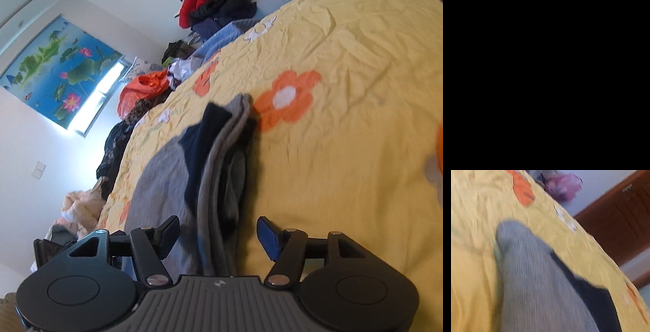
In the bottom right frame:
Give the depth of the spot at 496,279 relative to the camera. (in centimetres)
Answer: 21.0 cm
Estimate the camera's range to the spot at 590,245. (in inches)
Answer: 25.7 in
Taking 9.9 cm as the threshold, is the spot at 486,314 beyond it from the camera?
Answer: yes
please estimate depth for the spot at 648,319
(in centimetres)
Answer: 77.3 cm
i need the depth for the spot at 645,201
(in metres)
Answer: 2.307 m
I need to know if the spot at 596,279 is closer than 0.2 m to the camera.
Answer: no
